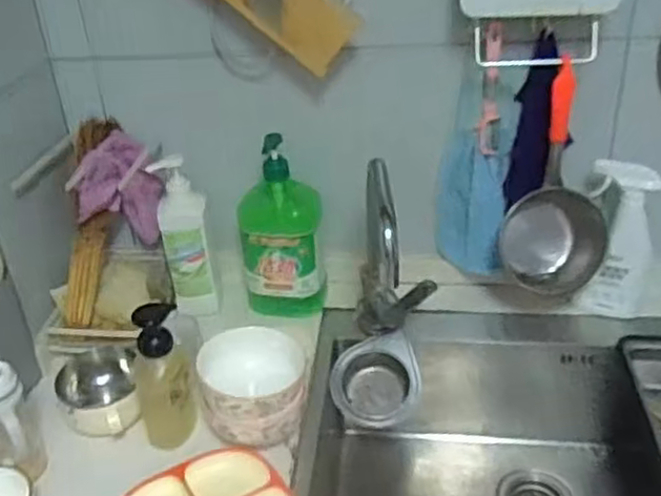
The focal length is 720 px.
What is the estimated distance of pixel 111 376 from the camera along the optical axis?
3.287 feet

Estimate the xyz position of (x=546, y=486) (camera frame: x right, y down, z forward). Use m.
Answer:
(0.340, 0.375, 1.150)

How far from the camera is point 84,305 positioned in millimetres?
1099

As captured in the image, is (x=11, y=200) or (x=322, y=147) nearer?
(x=11, y=200)

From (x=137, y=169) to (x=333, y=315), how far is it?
1.269ft

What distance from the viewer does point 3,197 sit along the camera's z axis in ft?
3.302

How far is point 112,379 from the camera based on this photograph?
100.3cm

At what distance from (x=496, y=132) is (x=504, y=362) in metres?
0.367

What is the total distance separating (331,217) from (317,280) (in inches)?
4.55

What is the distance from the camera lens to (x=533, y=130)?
106.4 centimetres

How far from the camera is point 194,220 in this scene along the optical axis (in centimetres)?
112.7

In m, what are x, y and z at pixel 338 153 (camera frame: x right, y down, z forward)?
(0.013, -0.151, 1.155)

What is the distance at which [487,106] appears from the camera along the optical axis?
1.026 meters

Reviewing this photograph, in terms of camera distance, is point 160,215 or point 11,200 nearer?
point 11,200

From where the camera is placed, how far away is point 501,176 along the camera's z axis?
43.43 inches

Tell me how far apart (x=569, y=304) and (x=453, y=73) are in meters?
0.412

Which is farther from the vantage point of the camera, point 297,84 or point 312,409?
point 297,84

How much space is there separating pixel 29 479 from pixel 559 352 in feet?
2.592

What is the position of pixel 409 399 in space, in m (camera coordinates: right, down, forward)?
(0.120, 0.233, 1.107)

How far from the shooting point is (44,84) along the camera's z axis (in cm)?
111.8

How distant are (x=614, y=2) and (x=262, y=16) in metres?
0.450
